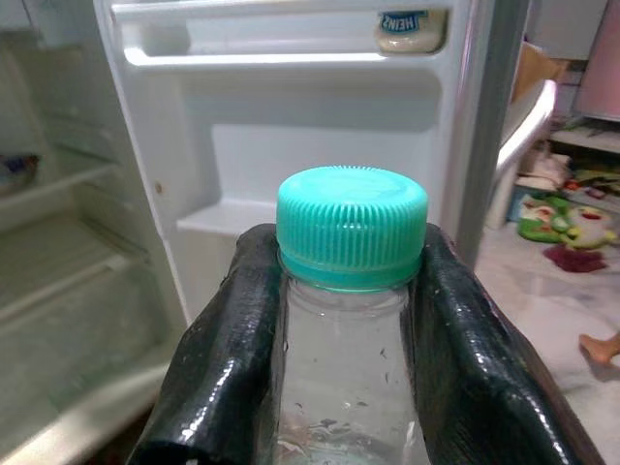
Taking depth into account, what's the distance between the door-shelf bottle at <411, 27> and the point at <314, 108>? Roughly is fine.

15 cm

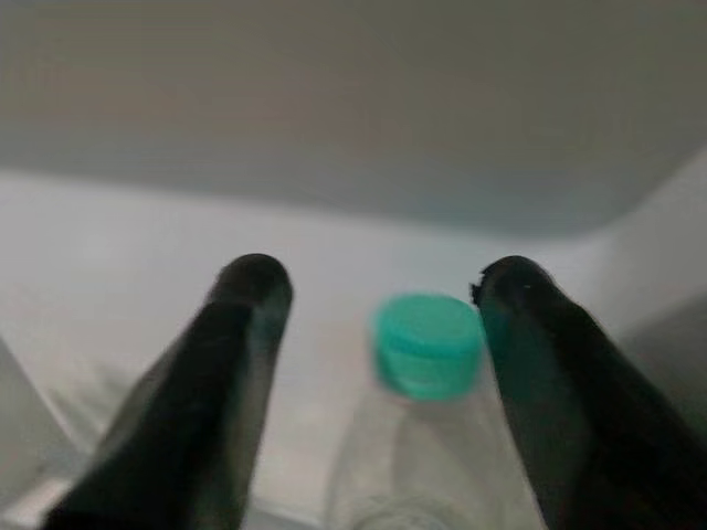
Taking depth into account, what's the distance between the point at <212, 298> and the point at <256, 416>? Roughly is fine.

2 cm

